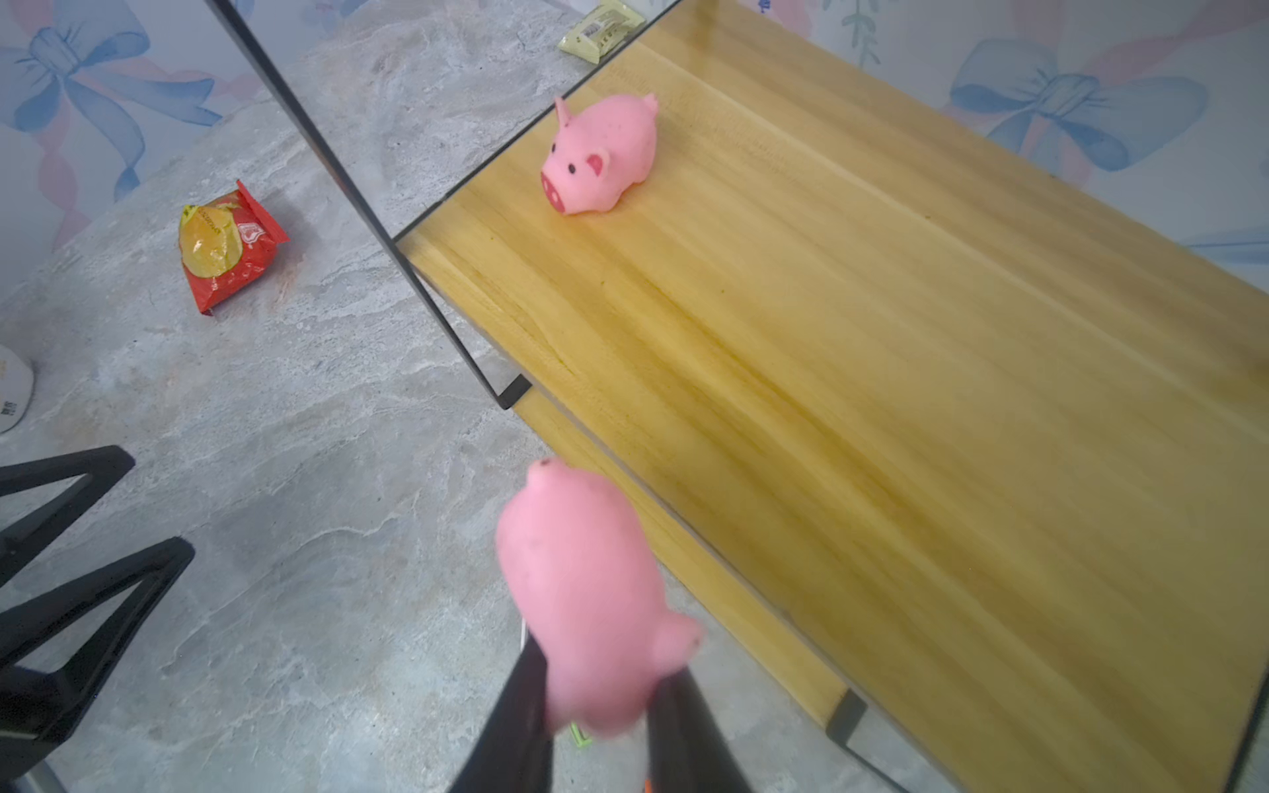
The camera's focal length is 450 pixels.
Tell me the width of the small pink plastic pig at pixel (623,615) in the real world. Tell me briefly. Approximately 2.8 cm.
